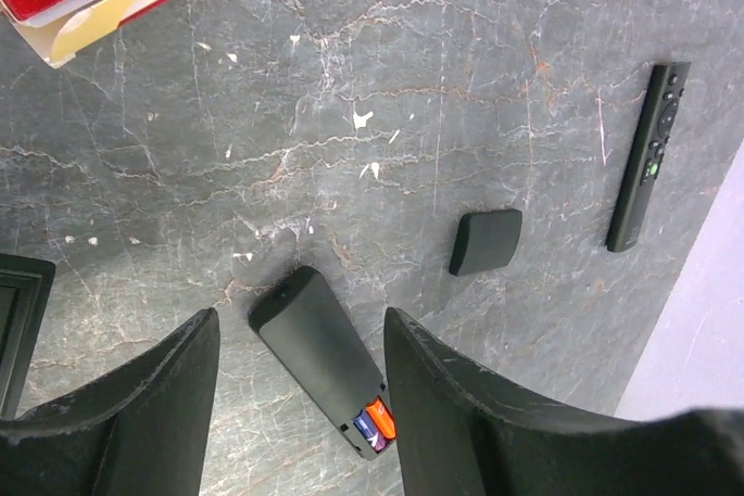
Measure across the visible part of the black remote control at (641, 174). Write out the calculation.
Physical span ≈ 14.8 cm
Edges: (621, 250), (673, 63)
Span in the image = √((673 − 621)² + (250 − 63)²) = 194 px
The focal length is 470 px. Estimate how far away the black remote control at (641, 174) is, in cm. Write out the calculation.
Depth = focal length × physical span ÷ span in the image = 470 × 14.8 ÷ 194 = 35.9 cm
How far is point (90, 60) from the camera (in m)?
0.14
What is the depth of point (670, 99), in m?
0.35
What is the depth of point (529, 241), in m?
0.33
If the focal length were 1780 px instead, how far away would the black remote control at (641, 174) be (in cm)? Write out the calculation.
Depth = focal length × physical span ÷ span in the image = 1780 × 14.8 ÷ 194 = 135.8 cm
